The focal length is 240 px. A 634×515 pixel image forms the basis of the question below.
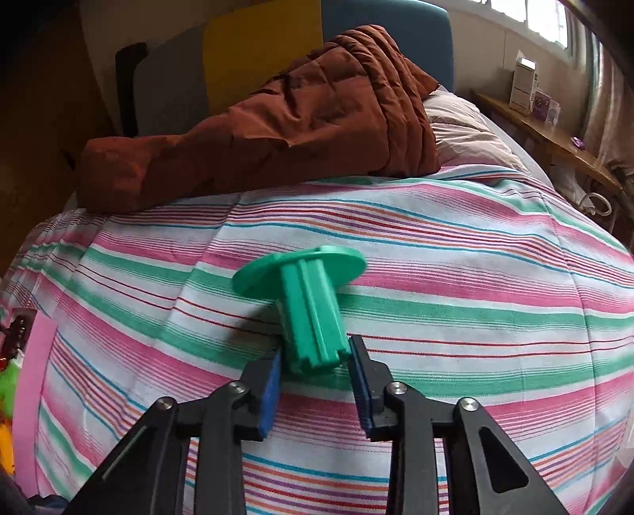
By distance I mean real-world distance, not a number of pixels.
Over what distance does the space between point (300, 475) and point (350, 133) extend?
0.25m

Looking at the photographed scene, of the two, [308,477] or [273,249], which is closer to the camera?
[308,477]

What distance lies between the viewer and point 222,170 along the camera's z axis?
197 mm

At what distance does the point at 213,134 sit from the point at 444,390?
0.862 feet

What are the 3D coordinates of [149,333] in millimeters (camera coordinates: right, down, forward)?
(-115, 39, 136)

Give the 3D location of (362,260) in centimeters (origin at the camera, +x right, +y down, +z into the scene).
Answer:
(2.5, -0.9, 12.9)

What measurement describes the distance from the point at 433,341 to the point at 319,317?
7.0 cm

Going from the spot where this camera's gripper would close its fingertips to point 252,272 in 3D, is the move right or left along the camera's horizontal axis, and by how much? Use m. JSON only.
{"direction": "left", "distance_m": 0.032}

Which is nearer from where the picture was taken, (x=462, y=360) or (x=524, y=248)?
(x=462, y=360)

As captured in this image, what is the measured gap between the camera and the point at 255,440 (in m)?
0.07

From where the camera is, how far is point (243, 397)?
2.85 inches

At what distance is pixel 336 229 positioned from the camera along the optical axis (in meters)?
0.17

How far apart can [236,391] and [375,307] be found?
3.62 inches

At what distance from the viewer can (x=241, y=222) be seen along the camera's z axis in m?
0.18

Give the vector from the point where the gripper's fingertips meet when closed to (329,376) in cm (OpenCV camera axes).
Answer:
(0.6, 1.5, -1.0)

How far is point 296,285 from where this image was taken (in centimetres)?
11.0

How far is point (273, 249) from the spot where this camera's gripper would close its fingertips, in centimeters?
7.3

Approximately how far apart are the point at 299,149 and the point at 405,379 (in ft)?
0.62

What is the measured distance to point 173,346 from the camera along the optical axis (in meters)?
0.13

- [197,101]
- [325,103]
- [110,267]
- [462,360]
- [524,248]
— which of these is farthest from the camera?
[197,101]

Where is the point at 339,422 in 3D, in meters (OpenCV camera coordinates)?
(0.012, 0.072, 0.104)

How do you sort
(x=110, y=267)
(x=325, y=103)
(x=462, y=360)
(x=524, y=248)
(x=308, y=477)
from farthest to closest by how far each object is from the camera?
1. (x=325, y=103)
2. (x=110, y=267)
3. (x=524, y=248)
4. (x=462, y=360)
5. (x=308, y=477)

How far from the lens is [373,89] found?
7.85 inches

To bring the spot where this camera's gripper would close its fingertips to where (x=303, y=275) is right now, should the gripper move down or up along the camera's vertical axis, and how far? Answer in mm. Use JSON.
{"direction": "up", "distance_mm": 37}

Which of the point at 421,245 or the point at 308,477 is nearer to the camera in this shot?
the point at 308,477

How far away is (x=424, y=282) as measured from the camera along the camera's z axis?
5.65 inches

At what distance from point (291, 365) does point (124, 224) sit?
257 mm
